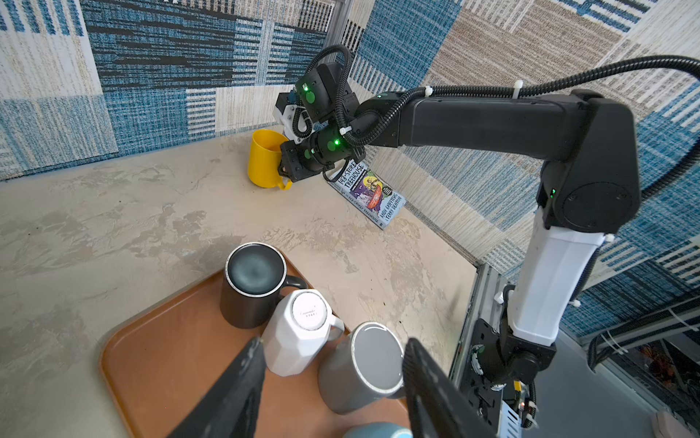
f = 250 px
**Question:** If you swept your eyes up from the bottom edge of the picture, which of the black mug at 256,277 or the yellow mug at 266,156 would you come to first?
**Answer:** The black mug.

**Question:** Taking the top-left corner as the origin, which would have the minimum y pixel coordinate, the book or the black mug at 256,277?
**Answer:** The book.

**Question:** Dragging both straight at the camera, does the yellow mug at 266,156 reach it before the black mug at 256,277?
**Answer:** No.

**Question:** If a torch held at the camera lights two identical objects, which ends up lit more strongly, the black mug at 256,277 or the yellow mug at 266,156?
**Answer:** The black mug.

